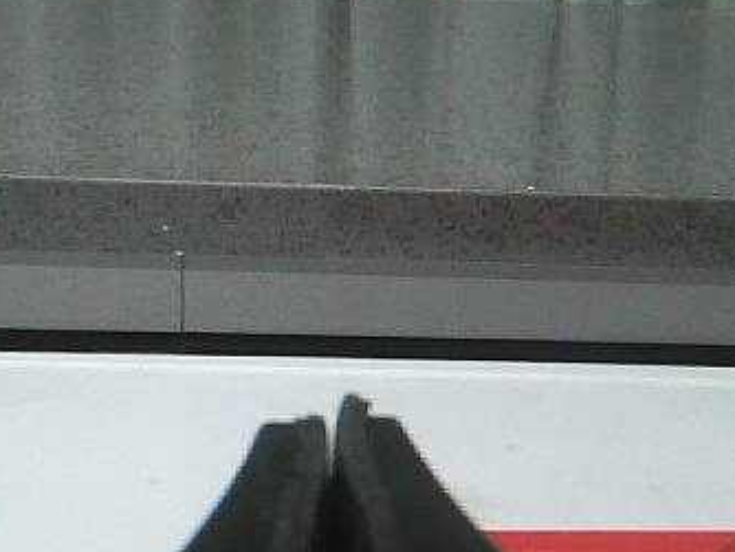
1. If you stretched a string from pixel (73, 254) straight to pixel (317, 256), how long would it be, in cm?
About 12.5 centimeters.
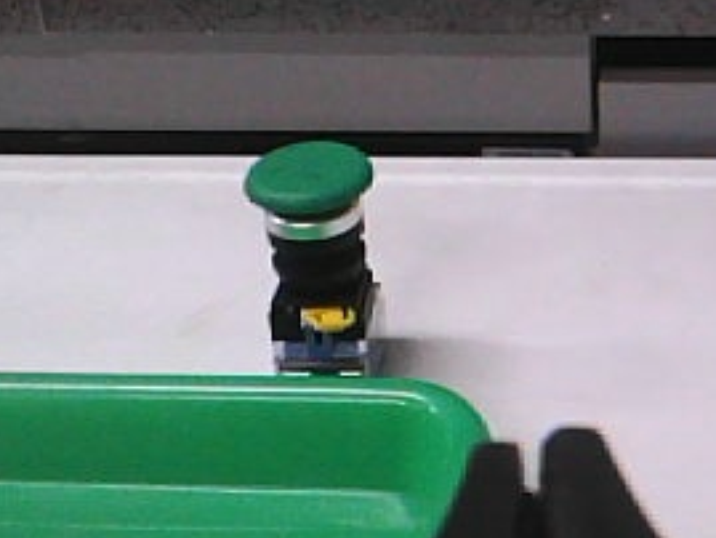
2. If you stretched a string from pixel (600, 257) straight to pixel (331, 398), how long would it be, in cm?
About 14.2 centimeters.
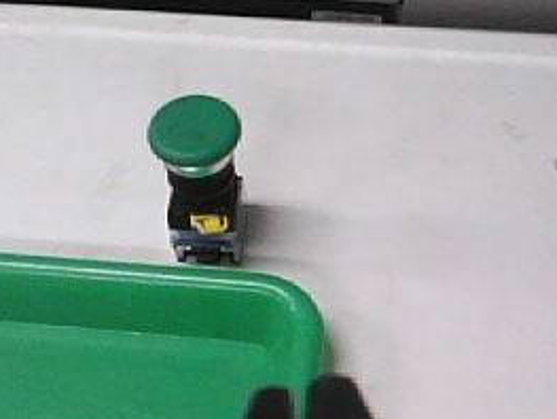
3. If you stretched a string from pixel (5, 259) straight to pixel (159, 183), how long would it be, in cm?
About 9.0 centimeters.
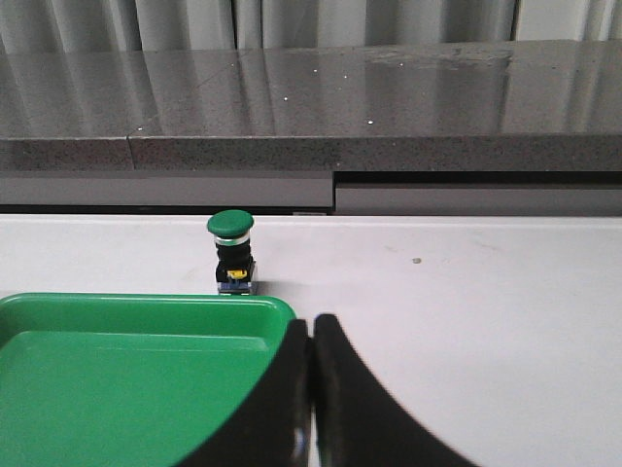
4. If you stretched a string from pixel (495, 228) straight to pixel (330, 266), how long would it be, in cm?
About 18.8 centimeters.
